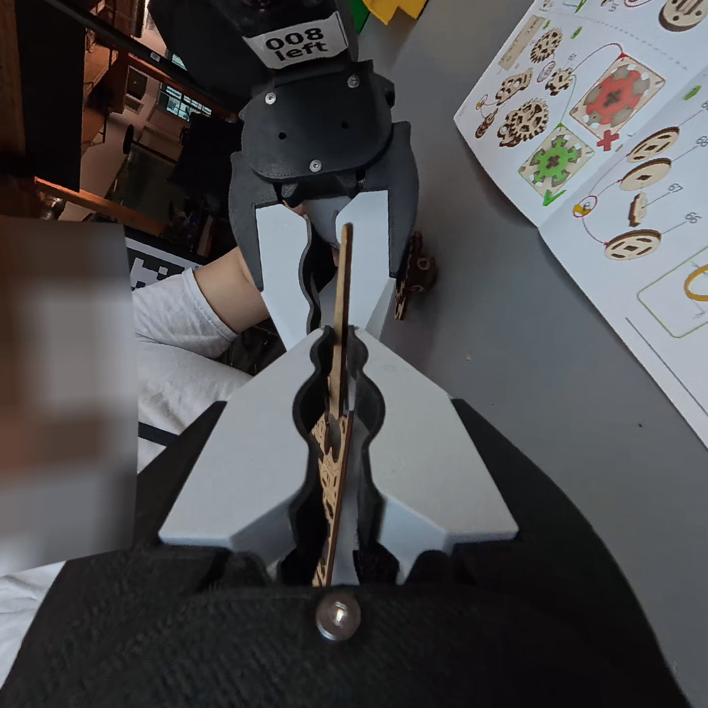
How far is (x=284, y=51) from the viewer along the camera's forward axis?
15.7 cm

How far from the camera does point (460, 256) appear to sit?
9.08 inches

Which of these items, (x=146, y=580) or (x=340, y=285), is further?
(x=340, y=285)

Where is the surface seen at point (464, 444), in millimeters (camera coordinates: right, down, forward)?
(24, 20, 83)

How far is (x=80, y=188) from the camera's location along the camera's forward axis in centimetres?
492.5

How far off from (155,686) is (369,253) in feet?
0.509

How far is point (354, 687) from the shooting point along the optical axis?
4.3 cm

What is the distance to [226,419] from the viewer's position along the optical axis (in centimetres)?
8.8

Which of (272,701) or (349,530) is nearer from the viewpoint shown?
(272,701)

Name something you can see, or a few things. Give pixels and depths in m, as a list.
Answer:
- strip (342, 264): 0.144 m
- open instruction booklet (640, 160): 0.149 m

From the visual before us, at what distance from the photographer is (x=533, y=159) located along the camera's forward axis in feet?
0.605

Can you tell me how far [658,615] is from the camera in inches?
4.33

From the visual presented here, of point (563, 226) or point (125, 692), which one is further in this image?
point (563, 226)

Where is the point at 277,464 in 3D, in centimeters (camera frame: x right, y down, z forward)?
(-1.7, 2.3, 7.7)

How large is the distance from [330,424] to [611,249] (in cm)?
17.5

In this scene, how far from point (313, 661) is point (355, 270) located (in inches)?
5.72

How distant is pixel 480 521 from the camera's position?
0.066 m

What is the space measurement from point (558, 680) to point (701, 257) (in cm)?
14.0
